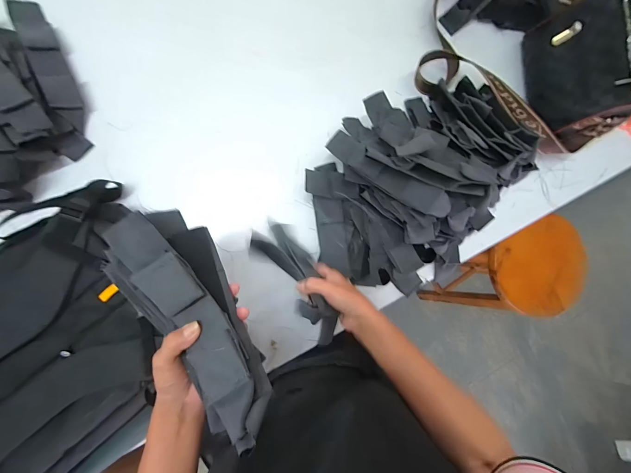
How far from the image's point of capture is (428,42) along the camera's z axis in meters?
0.58

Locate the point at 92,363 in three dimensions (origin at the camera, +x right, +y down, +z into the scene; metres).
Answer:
(-0.329, 0.188, 0.416)

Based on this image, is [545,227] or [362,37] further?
[545,227]

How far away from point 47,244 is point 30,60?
0.986ft

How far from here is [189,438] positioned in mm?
297

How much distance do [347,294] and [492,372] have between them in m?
1.47

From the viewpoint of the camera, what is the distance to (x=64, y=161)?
46.1cm

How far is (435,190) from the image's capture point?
426mm

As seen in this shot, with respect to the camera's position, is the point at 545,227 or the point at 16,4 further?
the point at 545,227

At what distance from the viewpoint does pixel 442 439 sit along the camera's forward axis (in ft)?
1.03

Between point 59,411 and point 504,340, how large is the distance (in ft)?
5.52

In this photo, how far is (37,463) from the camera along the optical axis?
1.290 ft

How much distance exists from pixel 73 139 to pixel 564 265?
113.9 centimetres

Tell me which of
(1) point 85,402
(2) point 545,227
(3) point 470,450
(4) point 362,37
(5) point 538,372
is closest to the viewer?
(3) point 470,450

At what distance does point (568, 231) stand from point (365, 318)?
0.74 metres

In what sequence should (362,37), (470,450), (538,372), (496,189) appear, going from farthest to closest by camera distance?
(538,372) > (362,37) > (496,189) > (470,450)

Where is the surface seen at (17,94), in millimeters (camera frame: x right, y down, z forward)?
(-423, -202, 400)

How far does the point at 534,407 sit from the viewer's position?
1.42m

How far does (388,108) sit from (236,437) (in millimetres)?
492

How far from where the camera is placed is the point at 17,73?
42.0 cm

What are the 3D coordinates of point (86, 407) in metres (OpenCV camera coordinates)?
(-0.329, 0.247, 0.405)

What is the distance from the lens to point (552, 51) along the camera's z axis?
0.54 meters

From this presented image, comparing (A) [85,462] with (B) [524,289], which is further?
(B) [524,289]
